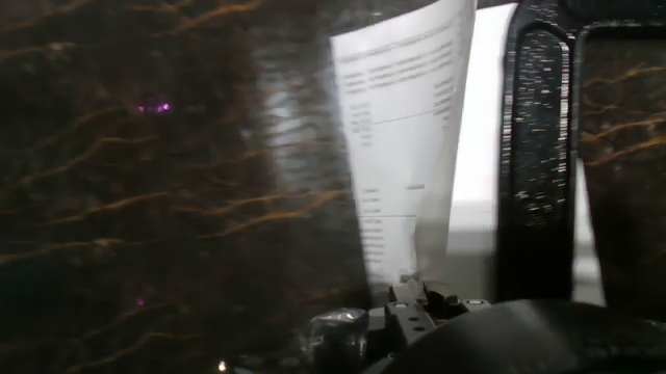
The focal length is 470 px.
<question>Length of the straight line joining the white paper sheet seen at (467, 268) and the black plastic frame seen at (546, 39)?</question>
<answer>Roughly 15.2 centimetres.</answer>
